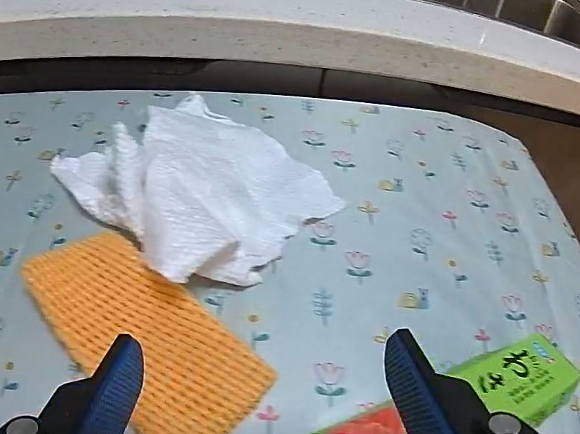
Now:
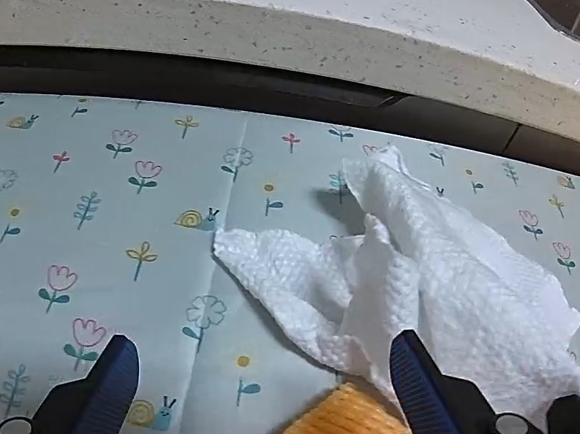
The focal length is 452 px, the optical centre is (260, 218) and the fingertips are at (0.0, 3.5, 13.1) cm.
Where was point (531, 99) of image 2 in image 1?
[314, 45]
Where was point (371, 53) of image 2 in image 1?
[172, 34]
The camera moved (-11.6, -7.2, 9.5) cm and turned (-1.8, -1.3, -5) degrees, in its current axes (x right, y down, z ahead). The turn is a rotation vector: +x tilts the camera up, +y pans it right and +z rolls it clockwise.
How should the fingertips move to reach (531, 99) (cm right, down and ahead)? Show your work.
Same point in image 1: (314, 45)
Lens distortion: too large to triangulate
Estimated depth ≈ 25.7 cm
Right of the camera ≈ 18.2 cm
Down from the camera ≈ -8.0 cm
From the fingertips = (right, down, depth) - fingertips = (18.2, -8.0, 25.7) - (0.0, 3.5, 13.1) = (18.2, -11.5, 12.6) cm
Is that point where the fingertips would close? no
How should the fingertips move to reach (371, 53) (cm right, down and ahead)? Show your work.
Same point in image 1: (172, 34)
Lens distortion: too large to triangulate
Estimated depth ≈ 24.7 cm
Right of the camera ≈ 6.5 cm
Down from the camera ≈ -9.7 cm
From the fingertips = (right, down, depth) - fingertips = (6.5, -9.7, 24.7) - (0.0, 3.5, 13.1) = (6.5, -13.2, 11.6) cm
Is that point where the fingertips would close? no
